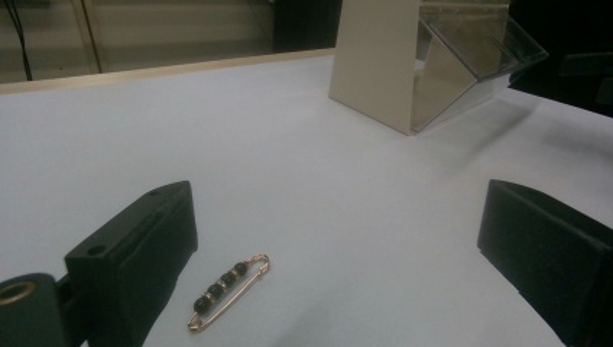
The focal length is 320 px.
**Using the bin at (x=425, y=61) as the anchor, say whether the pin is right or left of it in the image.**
left

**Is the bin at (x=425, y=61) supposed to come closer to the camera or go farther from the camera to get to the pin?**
closer

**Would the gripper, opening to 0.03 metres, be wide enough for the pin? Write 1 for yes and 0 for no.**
1

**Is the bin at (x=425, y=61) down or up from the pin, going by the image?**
up

